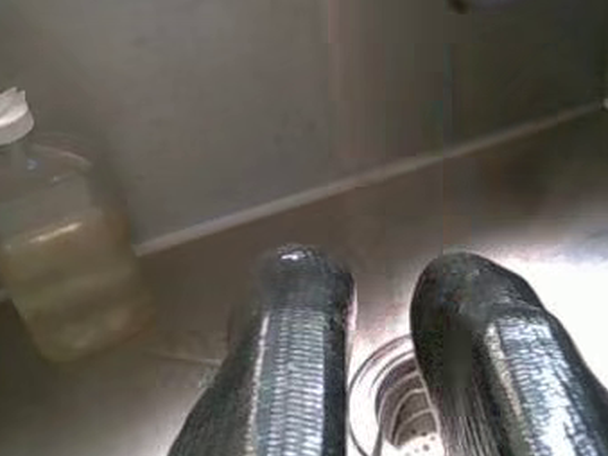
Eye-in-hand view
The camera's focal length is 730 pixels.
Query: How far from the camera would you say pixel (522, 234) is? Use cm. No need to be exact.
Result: 50
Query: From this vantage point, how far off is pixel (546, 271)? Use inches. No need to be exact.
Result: 18
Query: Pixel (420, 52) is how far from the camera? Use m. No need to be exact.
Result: 0.50
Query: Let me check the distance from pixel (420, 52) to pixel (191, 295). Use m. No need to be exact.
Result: 0.23
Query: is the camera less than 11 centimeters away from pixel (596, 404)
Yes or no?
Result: Yes
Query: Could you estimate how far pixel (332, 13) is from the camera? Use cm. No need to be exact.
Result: 47
